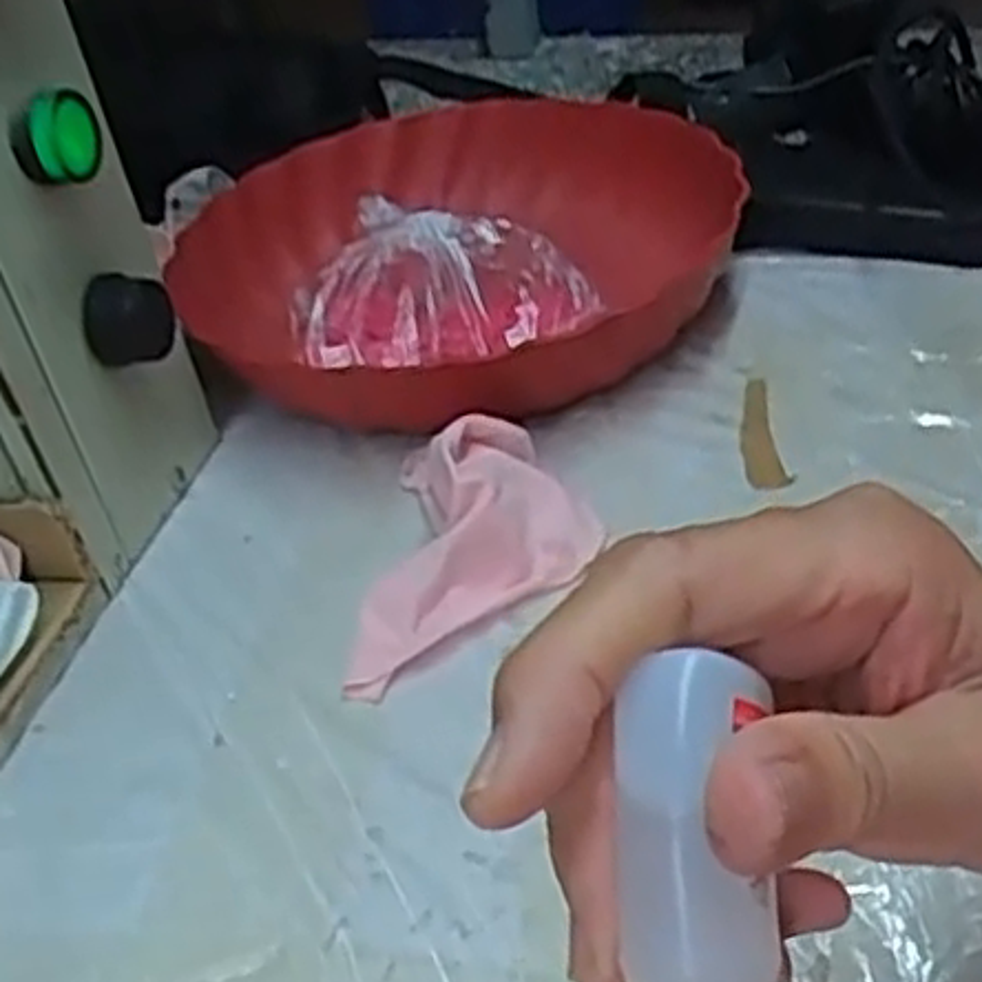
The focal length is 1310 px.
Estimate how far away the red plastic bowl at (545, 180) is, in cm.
56.6
